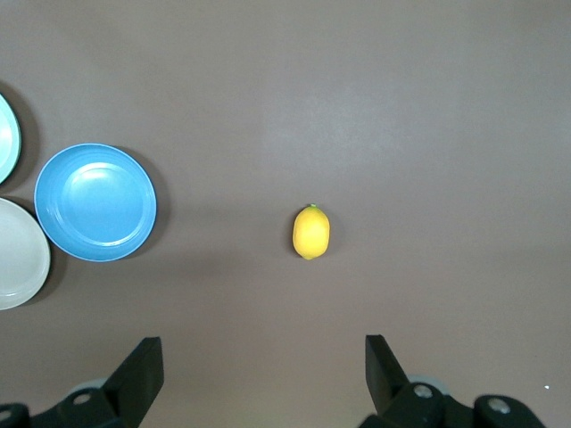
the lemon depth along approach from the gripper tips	40.2 centimeters
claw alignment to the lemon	5.5 centimeters to the right; 0.2 centimeters up
